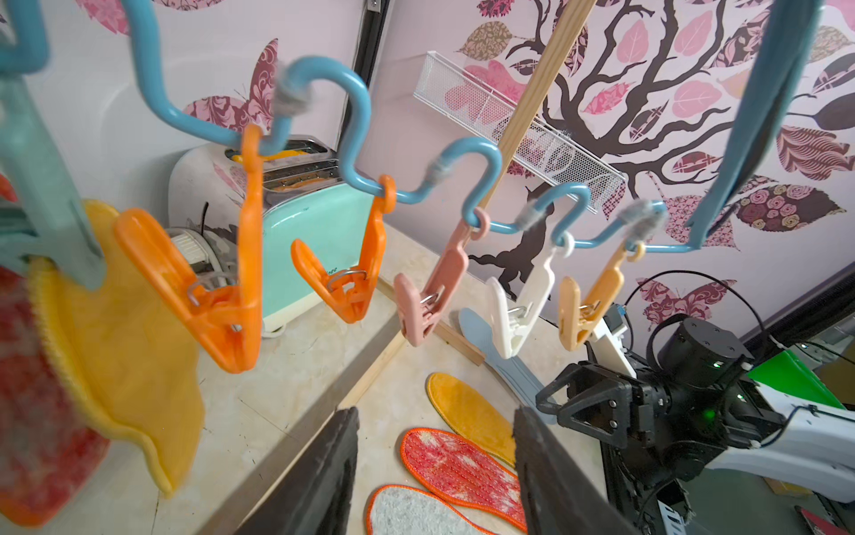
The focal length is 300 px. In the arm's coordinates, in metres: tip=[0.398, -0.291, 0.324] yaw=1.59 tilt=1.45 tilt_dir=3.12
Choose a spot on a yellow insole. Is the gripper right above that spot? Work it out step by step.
Yellow insole: pixel (461, 405)
Going straight down, the gripper lands: below the image
Gap right in the image ≈ 0.164 m
Gap up in the image ≈ 0.212 m
Image right, in the arm's axes = (cos(yaw), sin(yaw)) = (cos(1.59), sin(1.59)) = (-0.019, 1.000)
Image up, in the arm's axes = (-sin(yaw), cos(yaw)) = (-1.000, -0.019)
Move = gap right * image right + gap up * image up = 0.164 * (-0.019, 1.000) + 0.212 * (-1.000, -0.019) = (-0.215, 0.160) m
Target = tip + move = (0.398, -0.291) + (-0.215, 0.160) = (0.183, -0.131) m
Length of the move = sqrt((-0.215)^2 + 0.160^2) = 0.268 m
Lined up (within 0.02 m)? 0.268 >= 0.02, so no
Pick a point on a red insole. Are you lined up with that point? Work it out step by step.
Red insole: pixel (449, 465)
Going straight down, the gripper lands: below the image
Gap right in the image ≈ 0.140 m
Gap up in the image ≈ 0.130 m
Image right, in the arm's axes = (cos(yaw), sin(yaw)) = (cos(1.59), sin(1.59)) = (-0.019, 1.000)
Image up, in the arm's axes = (-sin(yaw), cos(yaw)) = (-1.000, -0.019)
Move = gap right * image right + gap up * image up = 0.140 * (-0.019, 1.000) + 0.130 * (-1.000, -0.019) = (-0.133, 0.138) m
Target = tip + move = (0.398, -0.291) + (-0.133, 0.138) = (0.265, -0.153) m
Length of the move = sqrt((-0.133)^2 + 0.138^2) = 0.192 m
Lined up (within 0.02 m)? 0.192 >= 0.02, so no
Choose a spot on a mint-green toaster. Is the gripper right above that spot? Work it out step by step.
Mint-green toaster: pixel (316, 210)
Going straight down, the gripper lands: below the image
Gap right in the image ≈ -0.113 m
Gap up in the image ≈ 0.302 m
Image right, in the arm's axes = (cos(yaw), sin(yaw)) = (cos(1.59), sin(1.59)) = (-0.019, 1.000)
Image up, in the arm's axes = (-sin(yaw), cos(yaw)) = (-1.000, -0.019)
Move = gap right * image right + gap up * image up = -0.113 * (-0.019, 1.000) + 0.302 * (-1.000, -0.019) = (-0.300, -0.119) m
Target = tip + move = (0.398, -0.291) + (-0.300, -0.119) = (0.098, -0.410) m
Length of the move = sqrt((-0.300)^2 + (-0.119)^2) = 0.323 m
Lined up (within 0.02 m)? 0.323 >= 0.02, so no
